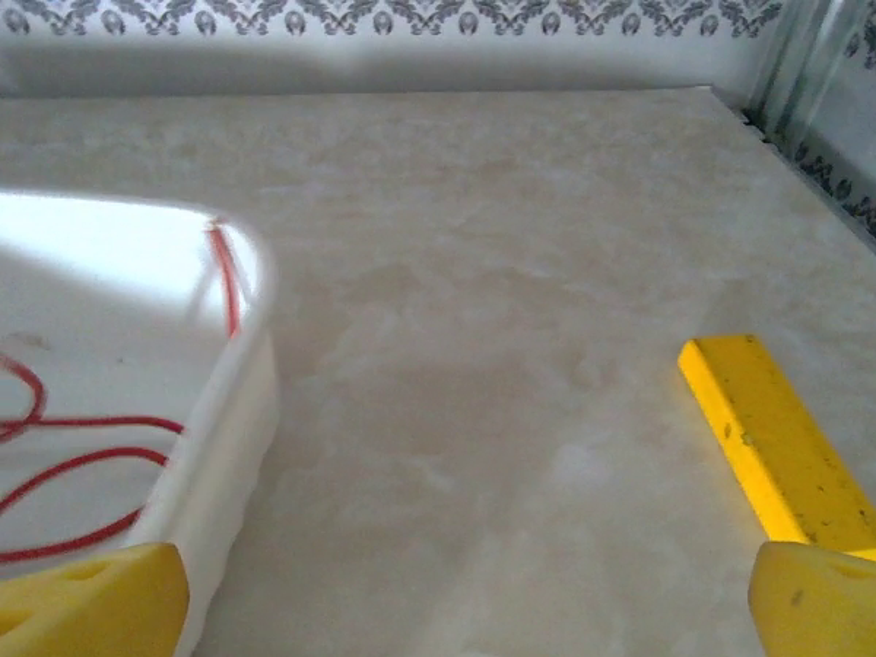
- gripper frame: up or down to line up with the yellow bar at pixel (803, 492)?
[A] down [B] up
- A
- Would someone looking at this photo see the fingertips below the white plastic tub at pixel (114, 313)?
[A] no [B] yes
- B
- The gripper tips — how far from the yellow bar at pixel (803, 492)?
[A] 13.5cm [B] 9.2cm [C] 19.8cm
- A
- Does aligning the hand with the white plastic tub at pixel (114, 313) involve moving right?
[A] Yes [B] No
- B
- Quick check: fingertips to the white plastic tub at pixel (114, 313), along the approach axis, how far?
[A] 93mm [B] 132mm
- B
